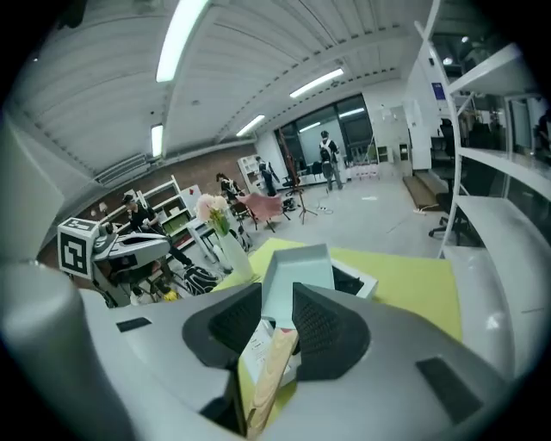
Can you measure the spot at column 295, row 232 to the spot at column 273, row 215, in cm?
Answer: roughly 54.7 cm
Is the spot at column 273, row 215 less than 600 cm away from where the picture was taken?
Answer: yes
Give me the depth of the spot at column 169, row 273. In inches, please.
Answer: roughly 63.5 in
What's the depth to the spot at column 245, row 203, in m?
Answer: roughly 2.310 m
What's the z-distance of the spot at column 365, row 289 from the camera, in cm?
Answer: roughly 24.1 cm
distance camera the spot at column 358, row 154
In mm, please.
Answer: roughly 3469 mm
